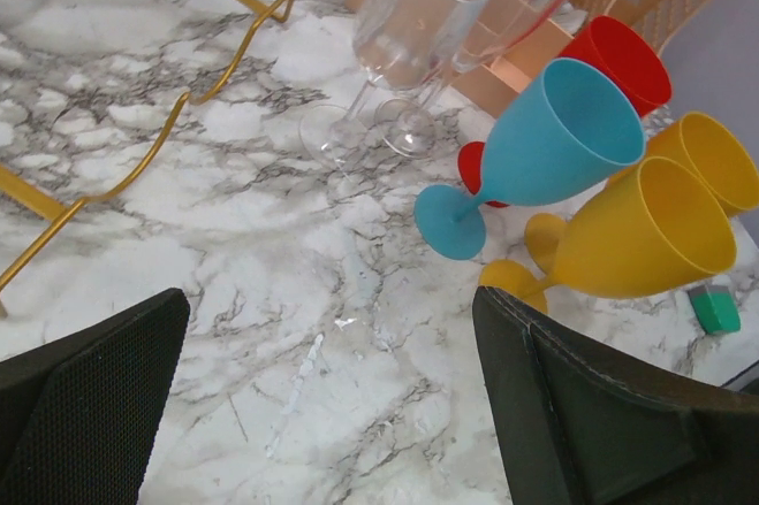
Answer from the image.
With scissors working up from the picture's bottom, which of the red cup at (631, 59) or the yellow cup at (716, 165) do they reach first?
the yellow cup

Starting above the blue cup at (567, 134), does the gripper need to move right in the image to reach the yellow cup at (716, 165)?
yes

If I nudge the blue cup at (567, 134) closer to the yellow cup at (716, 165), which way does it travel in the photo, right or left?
right

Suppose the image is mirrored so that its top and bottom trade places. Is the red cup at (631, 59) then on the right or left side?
right

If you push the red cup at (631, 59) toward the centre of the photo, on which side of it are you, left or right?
right

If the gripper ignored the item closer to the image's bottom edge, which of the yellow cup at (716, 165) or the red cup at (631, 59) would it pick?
the red cup

